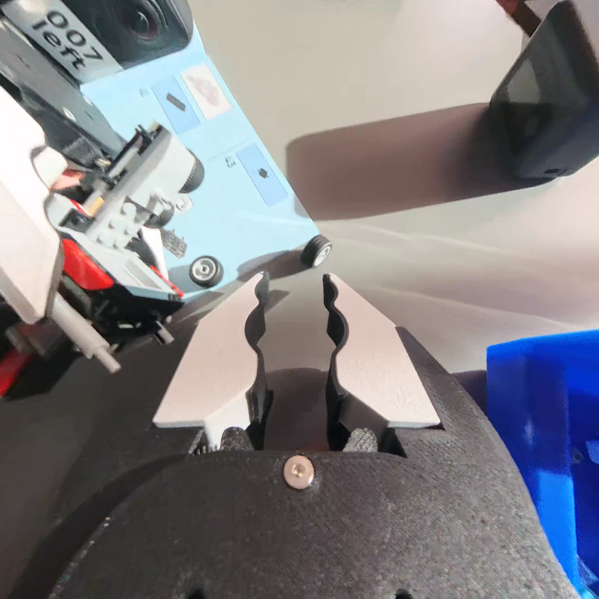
From the lens, pixel 42,440 is about 0.149 m away.
From the lens, pixel 170,200 is about 0.118 m away.
From the lens, pixel 568,109 is about 0.132 m away.
